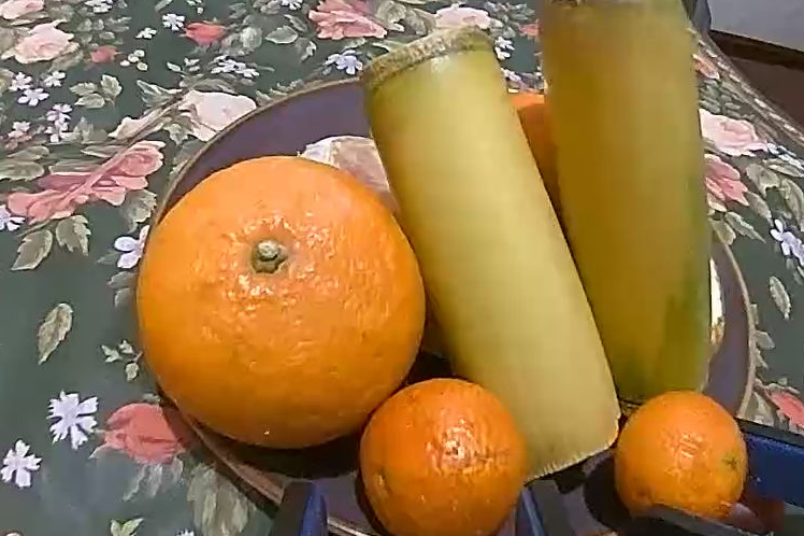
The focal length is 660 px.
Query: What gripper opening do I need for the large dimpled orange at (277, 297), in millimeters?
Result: I'd say 62 millimeters.
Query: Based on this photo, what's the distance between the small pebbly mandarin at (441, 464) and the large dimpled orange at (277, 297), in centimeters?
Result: 4.6 centimeters
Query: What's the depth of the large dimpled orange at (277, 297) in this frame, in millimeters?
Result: Somewhere near 127 millimeters.
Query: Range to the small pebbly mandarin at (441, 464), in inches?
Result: 5.1 inches.
